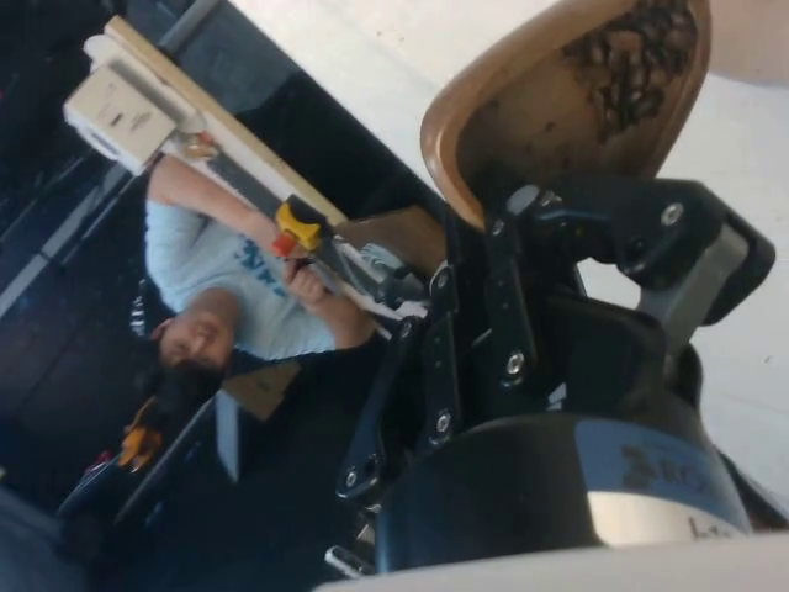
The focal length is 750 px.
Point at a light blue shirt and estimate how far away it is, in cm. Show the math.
Pixel: (195, 253)
Endpoints: (145, 237), (333, 342)
Apparent size = sqrt((333 - 145)^2 + (342 - 237)^2) = 215 px
True size ≈ 52.6 cm
Depth = focal length * true size / apparent size = 750 * 52.6 / 215 = 183.5 cm
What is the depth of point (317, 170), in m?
1.489
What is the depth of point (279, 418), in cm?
360.6
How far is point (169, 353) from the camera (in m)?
1.763
